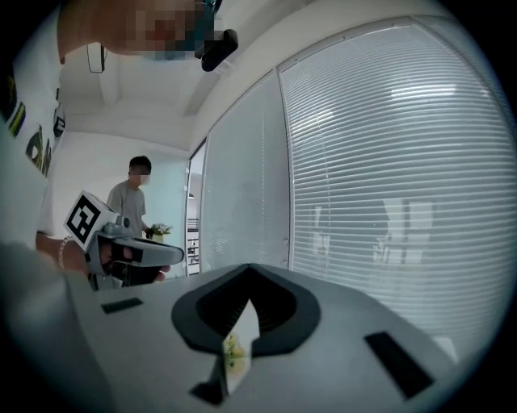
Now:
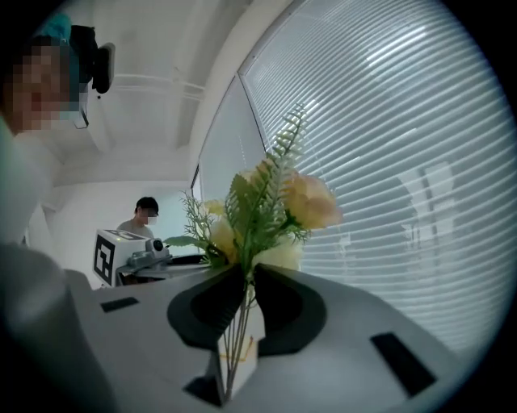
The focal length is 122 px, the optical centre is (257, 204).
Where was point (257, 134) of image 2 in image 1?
[283, 130]
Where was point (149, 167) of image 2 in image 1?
[151, 129]
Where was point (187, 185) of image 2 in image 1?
[185, 155]
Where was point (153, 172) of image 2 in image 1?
[154, 134]
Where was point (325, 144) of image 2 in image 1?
[339, 155]
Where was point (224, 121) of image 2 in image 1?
[250, 105]
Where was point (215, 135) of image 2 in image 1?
[235, 114]
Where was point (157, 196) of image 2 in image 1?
[151, 157]
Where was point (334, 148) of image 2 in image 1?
[344, 159]
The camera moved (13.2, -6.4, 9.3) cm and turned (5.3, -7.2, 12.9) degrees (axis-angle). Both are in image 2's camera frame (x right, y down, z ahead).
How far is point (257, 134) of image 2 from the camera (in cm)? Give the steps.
Same point in image 1: (283, 130)
Lens distortion: too large to triangulate
Depth by eye ≈ 52.2 cm
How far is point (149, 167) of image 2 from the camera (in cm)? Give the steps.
Same point in image 1: (151, 129)
Lens distortion: too large to triangulate
Depth by eye ≈ 200.4 cm
